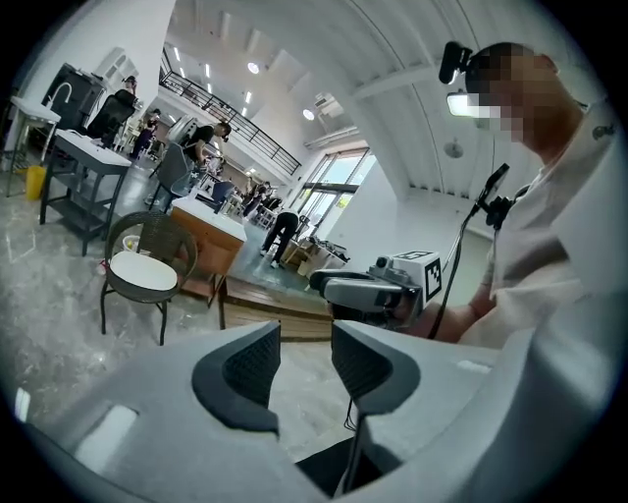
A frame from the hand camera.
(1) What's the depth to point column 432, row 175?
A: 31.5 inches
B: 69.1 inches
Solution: B
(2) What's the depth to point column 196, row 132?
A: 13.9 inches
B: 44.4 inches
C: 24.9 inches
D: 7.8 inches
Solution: B
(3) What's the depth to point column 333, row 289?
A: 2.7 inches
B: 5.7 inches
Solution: B
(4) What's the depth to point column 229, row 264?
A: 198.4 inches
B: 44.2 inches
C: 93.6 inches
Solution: B
